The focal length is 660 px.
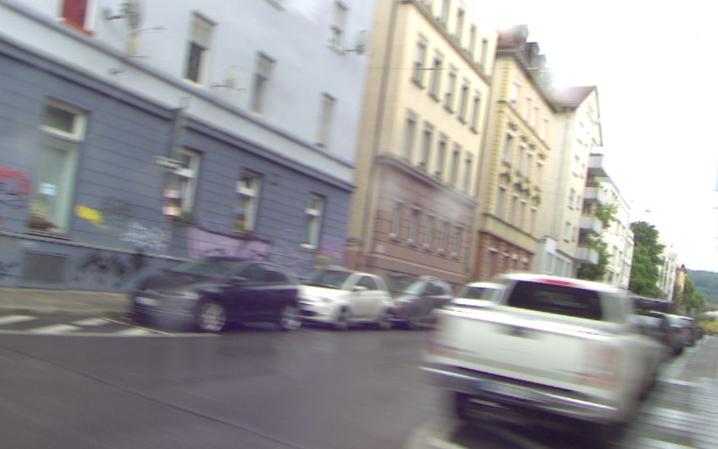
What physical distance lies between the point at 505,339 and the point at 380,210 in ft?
68.9

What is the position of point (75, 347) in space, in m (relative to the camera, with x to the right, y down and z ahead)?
(-3.83, 1.60, 8.68)

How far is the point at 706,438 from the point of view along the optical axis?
26.0ft

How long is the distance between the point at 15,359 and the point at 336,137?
17.1 meters

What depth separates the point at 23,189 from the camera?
13201mm

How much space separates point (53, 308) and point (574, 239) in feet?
179

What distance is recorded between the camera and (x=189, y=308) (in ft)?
38.4

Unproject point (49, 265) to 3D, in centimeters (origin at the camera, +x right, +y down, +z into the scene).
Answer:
(-659, 85, 1377)

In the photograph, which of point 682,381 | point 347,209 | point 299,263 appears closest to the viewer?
point 682,381

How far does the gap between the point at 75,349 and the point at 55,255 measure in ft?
21.3

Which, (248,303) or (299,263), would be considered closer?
(248,303)

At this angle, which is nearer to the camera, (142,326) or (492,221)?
(142,326)

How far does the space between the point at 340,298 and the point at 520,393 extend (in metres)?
10.1

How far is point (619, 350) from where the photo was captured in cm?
632

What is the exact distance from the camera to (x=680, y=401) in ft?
37.4

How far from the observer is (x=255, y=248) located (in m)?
20.0

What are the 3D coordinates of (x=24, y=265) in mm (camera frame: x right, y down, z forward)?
(-6841, 796, 13233)

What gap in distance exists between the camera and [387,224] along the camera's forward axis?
27.6 metres

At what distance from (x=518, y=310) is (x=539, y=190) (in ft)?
135

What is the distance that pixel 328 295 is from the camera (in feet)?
53.0

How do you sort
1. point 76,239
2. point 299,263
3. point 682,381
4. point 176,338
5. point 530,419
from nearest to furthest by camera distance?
point 530,419, point 176,338, point 76,239, point 682,381, point 299,263

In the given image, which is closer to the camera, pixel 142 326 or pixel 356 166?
pixel 142 326

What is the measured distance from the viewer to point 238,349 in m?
10.6
